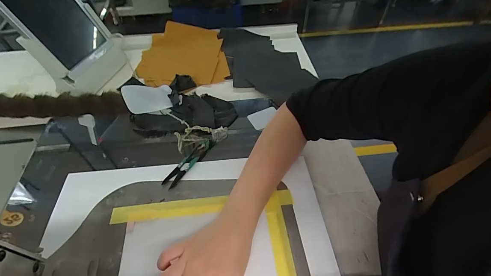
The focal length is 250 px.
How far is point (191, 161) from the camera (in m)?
0.419
